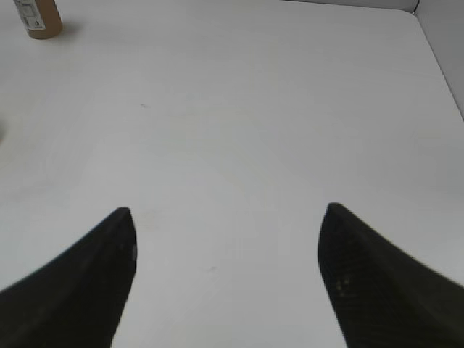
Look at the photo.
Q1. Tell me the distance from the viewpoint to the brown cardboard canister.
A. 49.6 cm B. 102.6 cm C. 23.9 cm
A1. A

